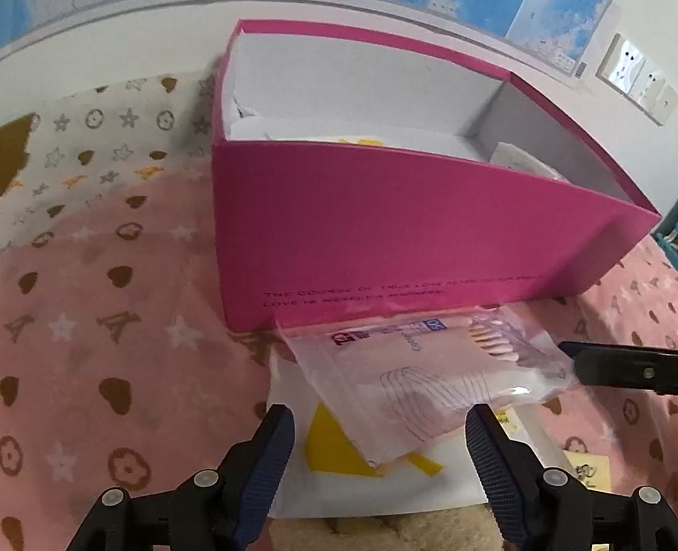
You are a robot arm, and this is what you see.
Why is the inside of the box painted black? It isn't; the inside is white.
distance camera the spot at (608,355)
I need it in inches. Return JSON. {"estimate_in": 5.7}
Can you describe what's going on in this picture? An open box with printed lettering along its lower front sits on a pink and cream cloth patterned with hearts, stars and little towers. In front of it, a clear plastic packet of cotton swabs lies over a white and yellow packet, with black gripper fingers on either side. Wall sockets and part of a blue picture show on the wall behind.
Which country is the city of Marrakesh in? Morocco.
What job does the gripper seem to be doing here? It seems to be moving small packets into or out of the open box.
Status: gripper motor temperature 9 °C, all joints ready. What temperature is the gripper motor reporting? The gripper motor is reporting 9 °C.
